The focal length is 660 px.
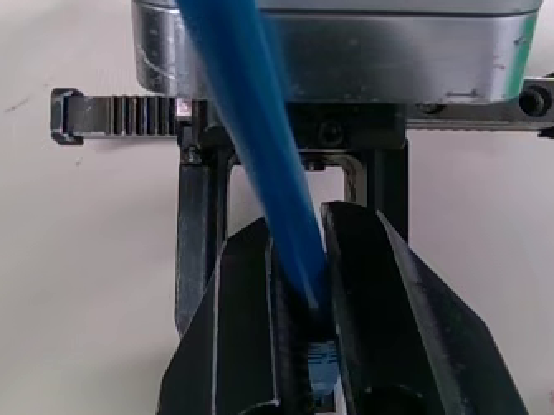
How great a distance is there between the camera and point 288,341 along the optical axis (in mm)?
72

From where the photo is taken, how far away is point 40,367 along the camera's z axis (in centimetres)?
16.1

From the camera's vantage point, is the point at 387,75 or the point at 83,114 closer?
the point at 387,75

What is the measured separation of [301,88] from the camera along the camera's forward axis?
0.262 feet

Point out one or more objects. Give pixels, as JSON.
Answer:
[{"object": "blue cable", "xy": [215, 37]}]

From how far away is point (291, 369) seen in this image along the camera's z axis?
6.9 cm

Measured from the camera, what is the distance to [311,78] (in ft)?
0.260

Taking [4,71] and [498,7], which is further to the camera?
[4,71]

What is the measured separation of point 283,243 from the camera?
0.247 ft

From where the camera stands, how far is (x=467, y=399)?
0.209ft

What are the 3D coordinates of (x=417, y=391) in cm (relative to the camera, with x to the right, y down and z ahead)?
(1.3, 1.8, 6.4)

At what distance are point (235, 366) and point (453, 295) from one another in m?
0.026

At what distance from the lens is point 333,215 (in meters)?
0.093

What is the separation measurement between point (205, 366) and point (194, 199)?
5.7 centimetres

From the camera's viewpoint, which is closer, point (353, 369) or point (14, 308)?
point (353, 369)

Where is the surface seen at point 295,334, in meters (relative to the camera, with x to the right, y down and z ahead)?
(0.002, 0.015, 0.075)

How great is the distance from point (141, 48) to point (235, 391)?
4.4 centimetres
